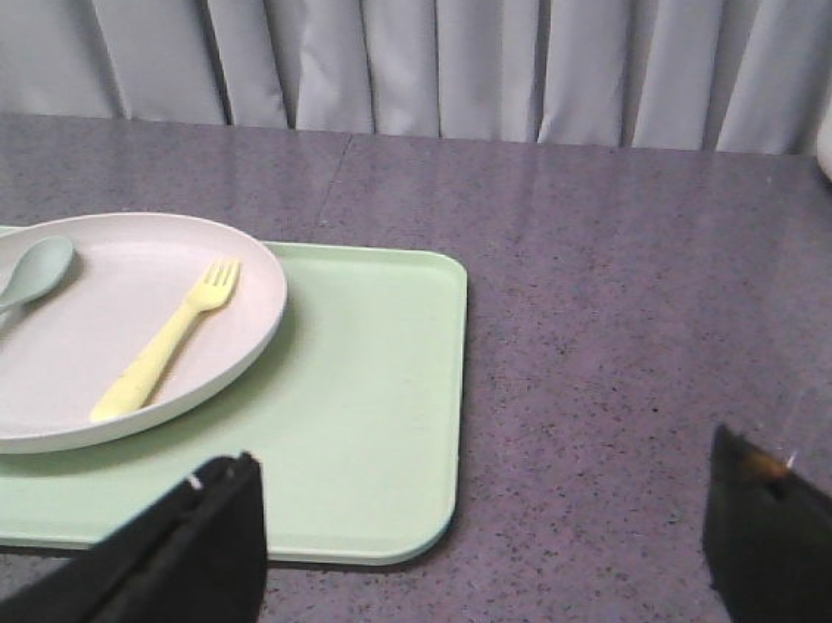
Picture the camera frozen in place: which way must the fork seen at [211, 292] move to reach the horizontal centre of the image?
right
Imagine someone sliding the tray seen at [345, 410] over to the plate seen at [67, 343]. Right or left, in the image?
left
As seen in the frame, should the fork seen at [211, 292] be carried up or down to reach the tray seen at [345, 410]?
down
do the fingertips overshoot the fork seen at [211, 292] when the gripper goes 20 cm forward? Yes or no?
no
